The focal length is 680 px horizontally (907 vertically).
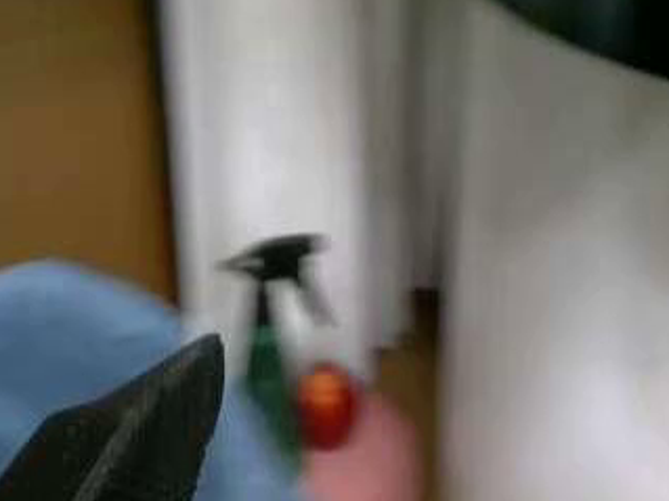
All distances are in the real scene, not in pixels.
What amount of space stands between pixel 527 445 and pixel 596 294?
129mm

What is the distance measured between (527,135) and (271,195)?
326 mm

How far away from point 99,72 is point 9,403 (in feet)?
1.78

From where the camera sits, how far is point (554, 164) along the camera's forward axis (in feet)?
1.47

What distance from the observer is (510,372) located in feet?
1.73

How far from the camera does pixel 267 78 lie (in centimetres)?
68.4

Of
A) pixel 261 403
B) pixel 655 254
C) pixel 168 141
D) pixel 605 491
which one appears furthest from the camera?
pixel 168 141

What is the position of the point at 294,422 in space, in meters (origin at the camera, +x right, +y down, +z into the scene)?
(-0.040, 0.136, 0.714)

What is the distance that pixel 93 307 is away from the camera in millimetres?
290

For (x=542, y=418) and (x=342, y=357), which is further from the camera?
(x=342, y=357)

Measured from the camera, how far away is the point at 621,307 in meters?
0.44

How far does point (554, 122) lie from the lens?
17.30 inches

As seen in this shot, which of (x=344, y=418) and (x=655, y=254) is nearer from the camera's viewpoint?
(x=655, y=254)

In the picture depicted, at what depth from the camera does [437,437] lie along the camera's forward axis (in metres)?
0.78

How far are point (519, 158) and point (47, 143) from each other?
52.7 centimetres

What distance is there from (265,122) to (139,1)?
0.692 feet

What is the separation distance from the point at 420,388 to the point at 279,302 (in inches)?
10.03

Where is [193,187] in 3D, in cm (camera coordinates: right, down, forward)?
(-13.7, -4.5, 71.9)

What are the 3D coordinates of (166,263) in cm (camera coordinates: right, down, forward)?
(-21.3, 1.5, 92.7)

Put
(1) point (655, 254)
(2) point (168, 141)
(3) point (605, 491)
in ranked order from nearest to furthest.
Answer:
1. (1) point (655, 254)
2. (3) point (605, 491)
3. (2) point (168, 141)

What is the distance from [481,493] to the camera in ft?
1.94

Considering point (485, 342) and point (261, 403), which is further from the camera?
point (261, 403)

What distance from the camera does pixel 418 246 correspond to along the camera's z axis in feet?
2.96
